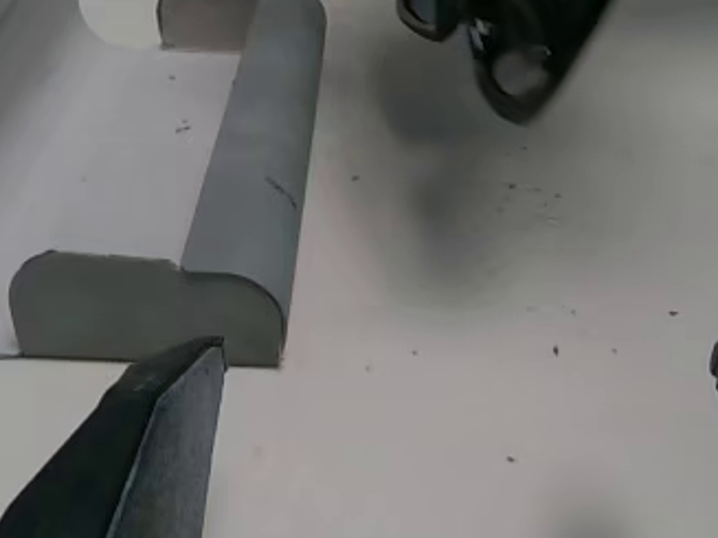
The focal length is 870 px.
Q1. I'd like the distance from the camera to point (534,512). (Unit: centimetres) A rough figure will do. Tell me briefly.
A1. The range from the camera to point (534,512) is 16 cm.

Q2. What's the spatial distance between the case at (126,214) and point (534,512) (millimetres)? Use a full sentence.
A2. In the real scene, the case at (126,214) and point (534,512) are separated by 130 mm, point to point.

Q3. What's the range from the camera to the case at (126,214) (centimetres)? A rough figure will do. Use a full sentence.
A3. Seen from the camera, the case at (126,214) lies at a depth of 23 cm.

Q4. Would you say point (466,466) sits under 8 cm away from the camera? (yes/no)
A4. no

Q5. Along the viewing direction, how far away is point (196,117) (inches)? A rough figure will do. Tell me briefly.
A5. Point (196,117) sits 10 in from the camera.

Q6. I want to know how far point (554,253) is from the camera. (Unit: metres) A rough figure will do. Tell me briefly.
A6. From the lens, point (554,253) is about 0.22 m away.

